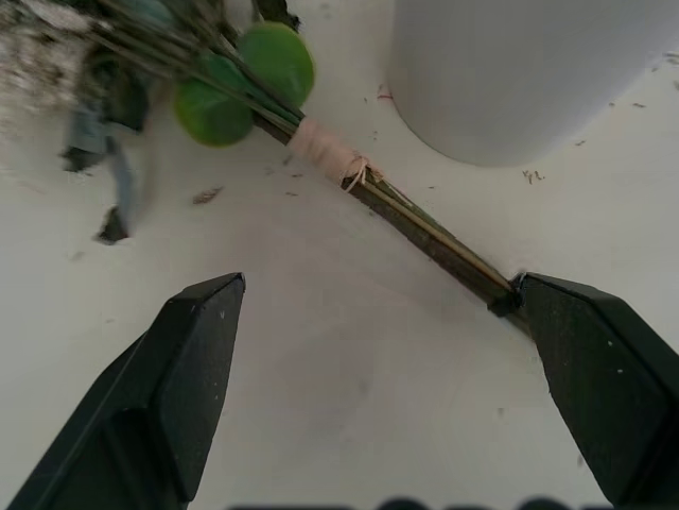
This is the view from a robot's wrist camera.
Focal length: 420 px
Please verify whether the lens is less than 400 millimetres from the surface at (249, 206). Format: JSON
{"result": true}
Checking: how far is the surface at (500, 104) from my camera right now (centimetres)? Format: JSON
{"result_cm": 11.8}
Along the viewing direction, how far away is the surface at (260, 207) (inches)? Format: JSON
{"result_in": 6.1}
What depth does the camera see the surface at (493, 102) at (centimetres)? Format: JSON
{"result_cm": 11.8}
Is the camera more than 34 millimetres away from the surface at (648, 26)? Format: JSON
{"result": true}
